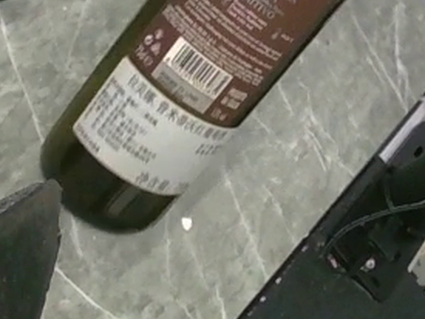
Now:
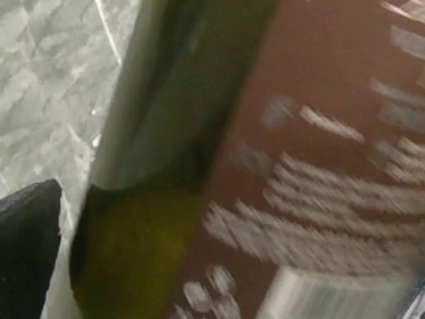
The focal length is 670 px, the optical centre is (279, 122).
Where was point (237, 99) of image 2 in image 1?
moved
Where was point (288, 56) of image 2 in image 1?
moved
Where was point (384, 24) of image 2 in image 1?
moved
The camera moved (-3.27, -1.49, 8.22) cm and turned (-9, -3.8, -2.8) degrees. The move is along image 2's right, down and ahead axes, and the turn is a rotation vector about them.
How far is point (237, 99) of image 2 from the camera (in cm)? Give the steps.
Same point in image 1: it moved, so can't triangulate
Estimated depth ~ 9.8 cm
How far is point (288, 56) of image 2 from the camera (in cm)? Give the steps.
Same point in image 1: it moved, so can't triangulate
Estimated depth ~ 9.4 cm
